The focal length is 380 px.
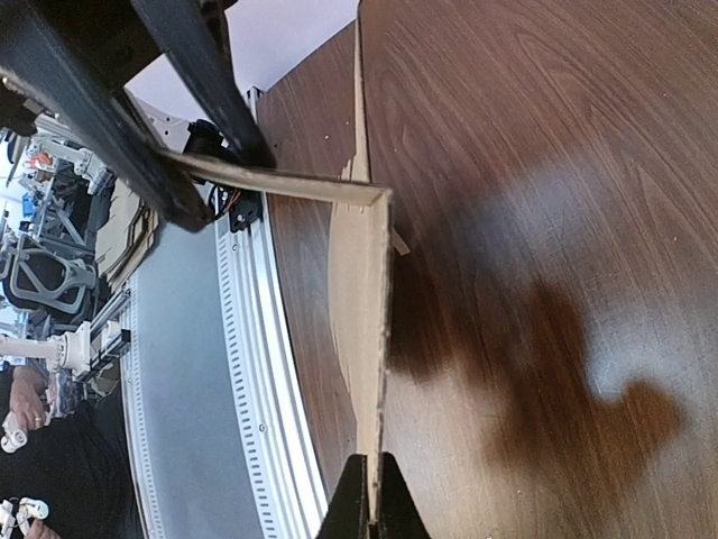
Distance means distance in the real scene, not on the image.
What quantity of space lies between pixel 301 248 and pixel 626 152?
39.7 centimetres

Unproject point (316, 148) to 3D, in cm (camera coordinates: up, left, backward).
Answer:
(16.9, 6.8, -52.4)

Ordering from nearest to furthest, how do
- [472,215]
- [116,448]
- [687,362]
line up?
[687,362]
[472,215]
[116,448]

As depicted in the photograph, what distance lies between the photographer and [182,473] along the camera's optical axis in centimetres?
53.8

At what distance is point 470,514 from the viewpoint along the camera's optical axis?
11.44 inches

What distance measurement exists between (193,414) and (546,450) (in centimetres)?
52.0

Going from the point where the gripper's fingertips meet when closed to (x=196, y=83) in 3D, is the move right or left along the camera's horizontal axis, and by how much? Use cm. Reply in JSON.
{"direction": "left", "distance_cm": 5.6}

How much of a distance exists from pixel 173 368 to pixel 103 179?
3.095 ft

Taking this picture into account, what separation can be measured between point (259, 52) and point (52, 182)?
3391 millimetres

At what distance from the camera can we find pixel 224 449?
1.599 feet

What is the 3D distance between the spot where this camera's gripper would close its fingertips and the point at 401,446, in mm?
291

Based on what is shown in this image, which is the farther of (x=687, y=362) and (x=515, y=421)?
(x=515, y=421)

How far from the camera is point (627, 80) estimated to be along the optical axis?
29.2cm

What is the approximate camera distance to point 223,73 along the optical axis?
10.6 cm

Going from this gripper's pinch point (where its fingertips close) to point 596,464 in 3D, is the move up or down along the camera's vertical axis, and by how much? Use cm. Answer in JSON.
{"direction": "down", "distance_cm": 10.6}

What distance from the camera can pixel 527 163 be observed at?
345 millimetres

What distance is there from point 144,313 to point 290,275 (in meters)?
0.46

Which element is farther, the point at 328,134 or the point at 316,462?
the point at 328,134

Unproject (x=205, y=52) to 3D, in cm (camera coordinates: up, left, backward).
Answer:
(6.7, 4.9, -9.8)

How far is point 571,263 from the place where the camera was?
30.2 cm

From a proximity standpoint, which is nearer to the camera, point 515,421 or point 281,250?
point 515,421

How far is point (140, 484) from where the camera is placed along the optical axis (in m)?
0.62

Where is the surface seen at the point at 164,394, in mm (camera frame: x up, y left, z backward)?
(-236, 373, -615)

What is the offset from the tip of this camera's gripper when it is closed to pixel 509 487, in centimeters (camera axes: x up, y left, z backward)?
(-13.9, -12.6, -18.7)

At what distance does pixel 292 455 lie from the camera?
42.2 cm

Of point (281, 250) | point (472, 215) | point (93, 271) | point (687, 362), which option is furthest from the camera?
point (93, 271)

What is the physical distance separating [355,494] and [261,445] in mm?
443
